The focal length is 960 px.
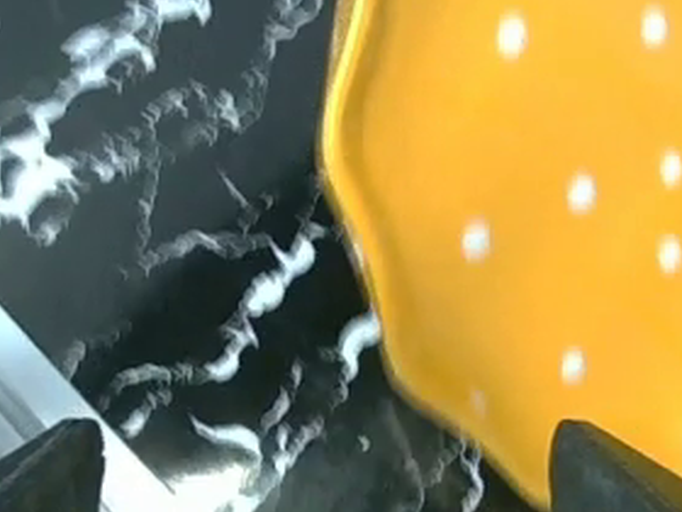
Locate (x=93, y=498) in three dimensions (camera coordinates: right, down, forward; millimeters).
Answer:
(-38, 38, 146)

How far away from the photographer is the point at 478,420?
21.7 centimetres

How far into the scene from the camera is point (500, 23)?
20.8 cm

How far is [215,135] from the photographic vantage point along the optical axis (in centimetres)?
32.4

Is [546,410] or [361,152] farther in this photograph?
[546,410]

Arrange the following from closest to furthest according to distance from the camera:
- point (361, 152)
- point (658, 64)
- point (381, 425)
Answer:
point (361, 152) < point (658, 64) < point (381, 425)

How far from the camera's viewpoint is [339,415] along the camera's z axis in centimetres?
28.5

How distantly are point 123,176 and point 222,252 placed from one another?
0.149ft

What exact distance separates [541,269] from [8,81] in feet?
0.695

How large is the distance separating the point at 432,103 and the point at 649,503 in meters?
0.116

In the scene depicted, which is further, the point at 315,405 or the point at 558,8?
the point at 315,405

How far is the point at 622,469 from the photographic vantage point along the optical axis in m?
0.119

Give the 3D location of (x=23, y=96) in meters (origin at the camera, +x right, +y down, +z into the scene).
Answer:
(-0.111, -0.056, 0.338)

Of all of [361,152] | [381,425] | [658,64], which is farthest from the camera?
[381,425]

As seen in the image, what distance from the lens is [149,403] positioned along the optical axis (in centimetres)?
29.3

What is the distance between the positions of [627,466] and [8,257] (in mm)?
246

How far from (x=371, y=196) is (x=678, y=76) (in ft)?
0.279

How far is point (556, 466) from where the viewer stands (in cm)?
14.6

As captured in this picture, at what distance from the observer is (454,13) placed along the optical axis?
203mm

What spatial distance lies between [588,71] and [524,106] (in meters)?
0.018

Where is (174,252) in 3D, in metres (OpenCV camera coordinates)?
(-0.054, -0.001, 0.310)

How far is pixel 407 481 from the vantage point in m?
0.276

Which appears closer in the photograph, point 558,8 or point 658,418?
point 558,8
